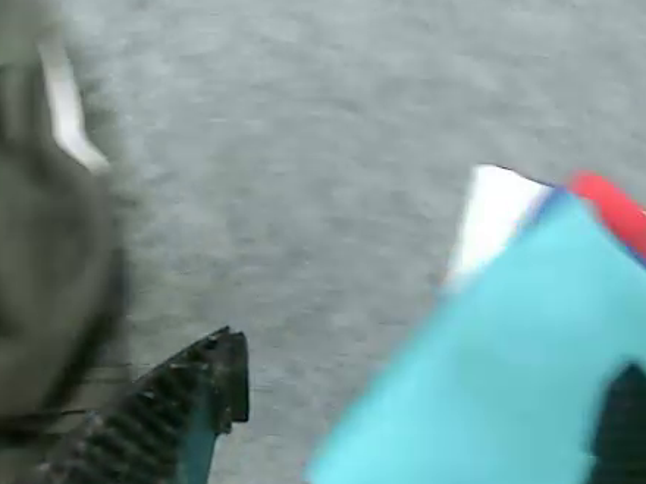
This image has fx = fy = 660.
Find the depth of point 602,195. [cm] Digits only.
=> 27.2
How far does the camera sit from point 181,264 (cm)? Digits only.
=> 27.6
I need to know: is point 15,209 over 43 centimetres from the camera? (yes/no)
=> No.
How much distance lies between point 15,209 and point 181,264, point to point (cm)? Digits only.
=> 7.0
So how far away from us is point 74,374 in this picture (cm)? Digits only.
=> 27.1
More than 43 centimetres between the camera and point 607,225? (yes/no)
=> No.
